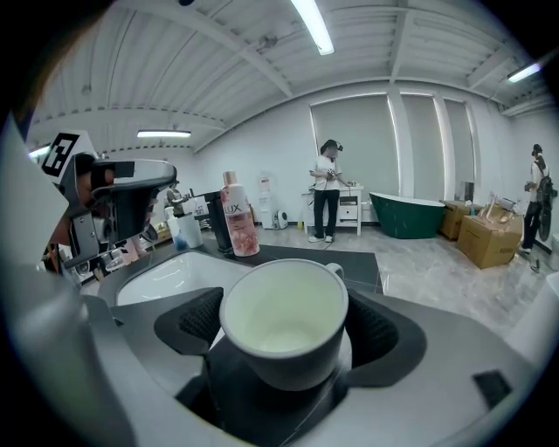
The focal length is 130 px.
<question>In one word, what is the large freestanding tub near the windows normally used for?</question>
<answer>Bathing</answer>
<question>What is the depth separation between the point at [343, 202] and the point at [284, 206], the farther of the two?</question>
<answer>1.20 m.</answer>
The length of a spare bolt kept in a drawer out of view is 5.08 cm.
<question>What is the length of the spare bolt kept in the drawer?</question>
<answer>5.08 cm</answer>
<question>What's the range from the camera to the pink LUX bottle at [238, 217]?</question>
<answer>0.30 m.</answer>
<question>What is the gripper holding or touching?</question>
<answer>A white cup</answer>
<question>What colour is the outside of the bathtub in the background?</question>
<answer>The outside of the bathtub is dark green.</answer>
